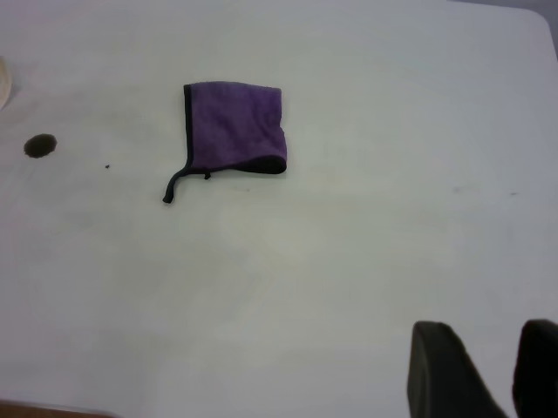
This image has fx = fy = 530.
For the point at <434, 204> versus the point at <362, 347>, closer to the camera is the point at <362, 347>.
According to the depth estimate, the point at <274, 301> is 49.5 centimetres from the camera.
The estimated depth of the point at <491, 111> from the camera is 61.9 centimetres.
